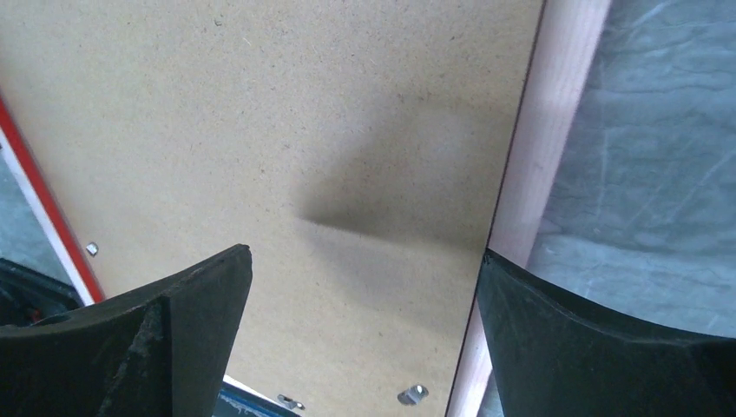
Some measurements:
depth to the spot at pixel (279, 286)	22cm
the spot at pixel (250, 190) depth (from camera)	19cm
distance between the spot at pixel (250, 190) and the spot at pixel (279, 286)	6cm
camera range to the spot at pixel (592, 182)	14cm
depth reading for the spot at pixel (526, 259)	15cm
